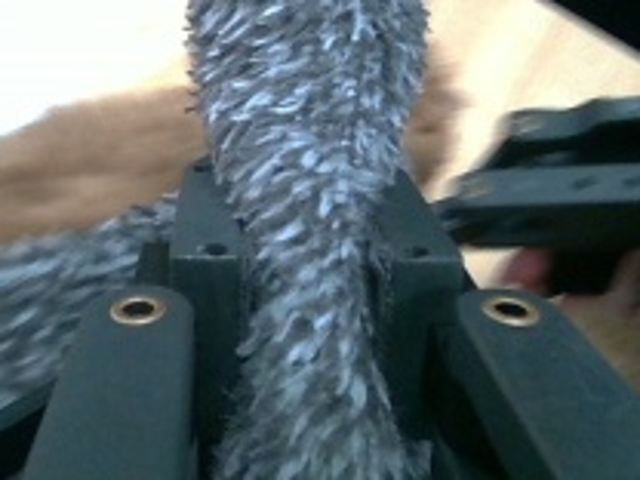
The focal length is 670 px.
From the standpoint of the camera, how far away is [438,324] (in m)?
0.09

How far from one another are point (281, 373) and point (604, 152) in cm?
11.0

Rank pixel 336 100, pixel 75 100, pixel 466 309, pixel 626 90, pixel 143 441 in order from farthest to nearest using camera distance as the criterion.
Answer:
pixel 626 90
pixel 75 100
pixel 336 100
pixel 466 309
pixel 143 441

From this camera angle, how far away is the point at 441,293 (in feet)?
0.28

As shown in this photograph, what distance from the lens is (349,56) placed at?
0.329 feet

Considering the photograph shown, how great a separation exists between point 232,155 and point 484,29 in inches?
11.96

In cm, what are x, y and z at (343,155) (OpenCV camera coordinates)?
(0.3, -1.2, 9.6)

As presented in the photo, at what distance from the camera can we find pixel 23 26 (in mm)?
267

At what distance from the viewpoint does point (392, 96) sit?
4.18 inches

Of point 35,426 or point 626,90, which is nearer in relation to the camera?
point 35,426

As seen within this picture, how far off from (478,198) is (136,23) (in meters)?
0.20

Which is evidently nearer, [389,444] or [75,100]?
[389,444]

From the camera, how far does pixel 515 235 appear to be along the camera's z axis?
0.528 ft

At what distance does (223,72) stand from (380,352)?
0.05 meters

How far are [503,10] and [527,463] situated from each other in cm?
36.4

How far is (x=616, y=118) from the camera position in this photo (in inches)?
6.13

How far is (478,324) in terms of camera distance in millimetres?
76

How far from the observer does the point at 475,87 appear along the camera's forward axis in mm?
333

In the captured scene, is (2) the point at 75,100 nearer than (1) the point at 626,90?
Yes

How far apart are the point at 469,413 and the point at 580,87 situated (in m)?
0.33

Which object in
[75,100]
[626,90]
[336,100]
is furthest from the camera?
[626,90]

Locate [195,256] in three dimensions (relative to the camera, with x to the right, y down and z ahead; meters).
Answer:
(-0.016, 0.002, 0.082)

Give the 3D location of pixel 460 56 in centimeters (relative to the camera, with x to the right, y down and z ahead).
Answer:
(7.0, -9.3, 34.4)
